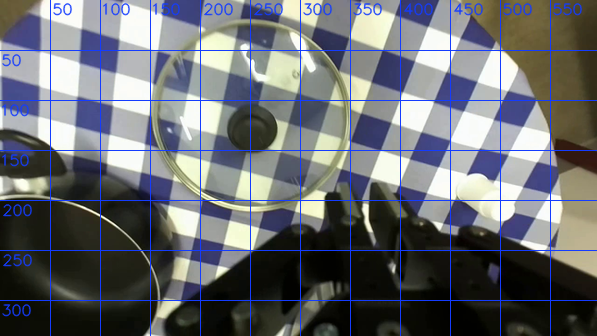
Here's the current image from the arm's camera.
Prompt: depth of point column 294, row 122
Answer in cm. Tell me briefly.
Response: Close to 44.4 centimeters.

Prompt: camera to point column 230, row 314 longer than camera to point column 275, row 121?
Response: no

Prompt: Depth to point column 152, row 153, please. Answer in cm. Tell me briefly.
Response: About 45.7 centimeters from the camera.

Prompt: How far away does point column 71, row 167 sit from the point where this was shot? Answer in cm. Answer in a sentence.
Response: Point column 71, row 167 sits about 46.1 centimeters away.

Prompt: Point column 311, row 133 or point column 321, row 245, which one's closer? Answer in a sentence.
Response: Pretty sure it's point column 321, row 245.

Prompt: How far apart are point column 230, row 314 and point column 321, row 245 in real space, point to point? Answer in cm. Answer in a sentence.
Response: It's about 4.3 centimeters.

